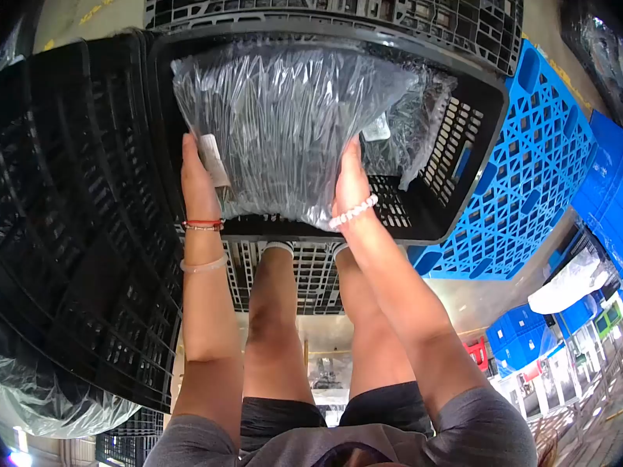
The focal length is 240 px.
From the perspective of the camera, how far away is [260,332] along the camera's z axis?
41.7 centimetres

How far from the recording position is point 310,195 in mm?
307

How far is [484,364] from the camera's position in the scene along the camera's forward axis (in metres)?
2.277

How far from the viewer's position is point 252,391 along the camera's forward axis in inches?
14.60

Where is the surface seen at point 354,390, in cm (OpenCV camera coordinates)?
(8.7, 31.8, 40.9)

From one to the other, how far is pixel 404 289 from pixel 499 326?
2886 mm

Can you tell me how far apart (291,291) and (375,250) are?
31.2 centimetres

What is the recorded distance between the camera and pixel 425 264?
1.039 meters

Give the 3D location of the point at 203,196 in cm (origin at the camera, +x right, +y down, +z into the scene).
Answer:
(-12.7, -4.5, 26.2)

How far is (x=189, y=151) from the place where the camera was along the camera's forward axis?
0.250 metres

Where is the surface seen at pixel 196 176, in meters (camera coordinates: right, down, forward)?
(-0.135, -0.067, 0.255)

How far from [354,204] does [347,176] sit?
3.3 cm

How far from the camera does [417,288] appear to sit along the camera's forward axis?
28.2cm

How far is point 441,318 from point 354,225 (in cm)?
17.3

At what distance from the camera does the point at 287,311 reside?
0.481m

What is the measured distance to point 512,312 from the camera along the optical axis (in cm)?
185.5
